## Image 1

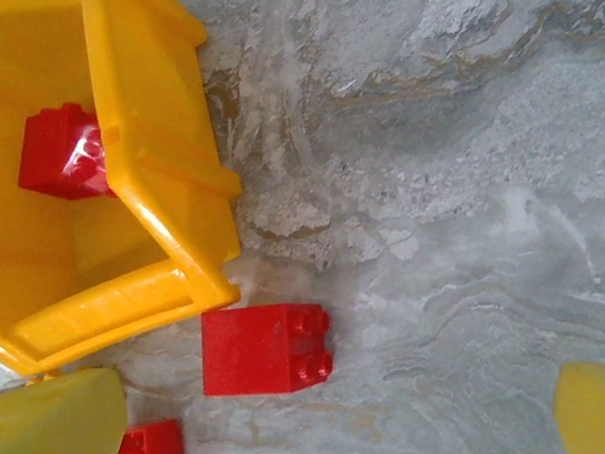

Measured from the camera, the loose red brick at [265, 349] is 18 cm away.
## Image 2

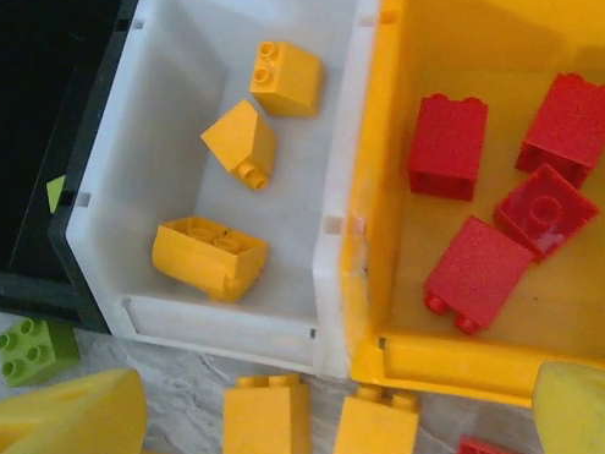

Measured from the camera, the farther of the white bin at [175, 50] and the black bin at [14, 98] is the black bin.
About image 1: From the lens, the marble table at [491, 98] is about 18 cm away.
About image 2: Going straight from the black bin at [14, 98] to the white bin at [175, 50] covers 13 cm.
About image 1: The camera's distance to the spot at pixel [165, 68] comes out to 21 cm.
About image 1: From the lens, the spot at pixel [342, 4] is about 22 cm away.
